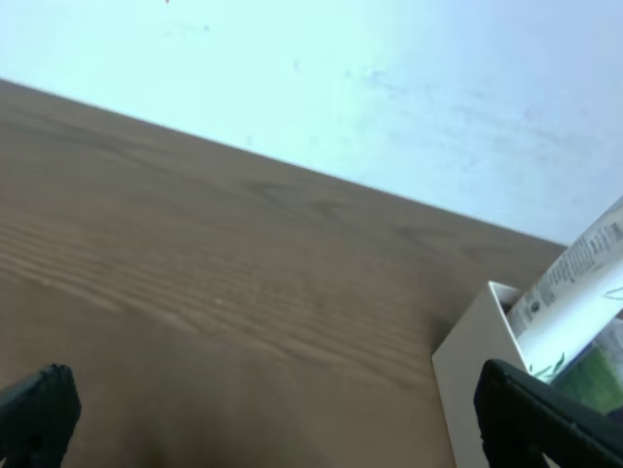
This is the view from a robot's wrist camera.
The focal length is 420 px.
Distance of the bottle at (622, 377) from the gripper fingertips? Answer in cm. It's 27.4 cm.
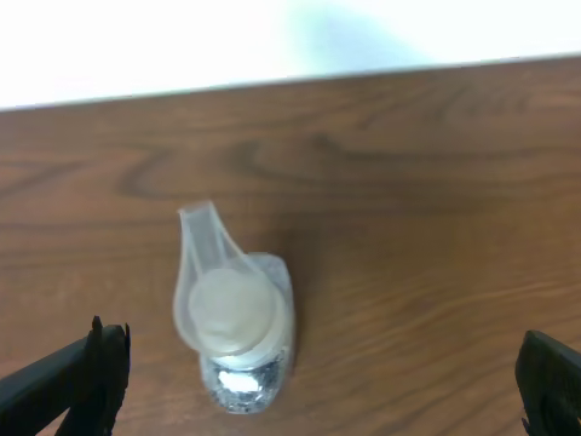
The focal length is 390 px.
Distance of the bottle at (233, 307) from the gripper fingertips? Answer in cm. It's 5.6 cm.
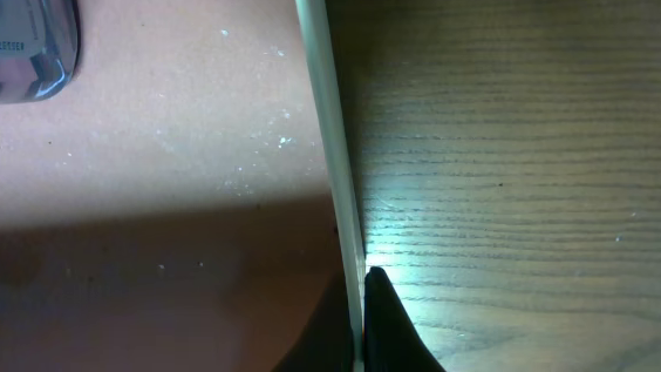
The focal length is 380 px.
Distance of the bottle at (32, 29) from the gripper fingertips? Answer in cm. It's 13.8 cm.
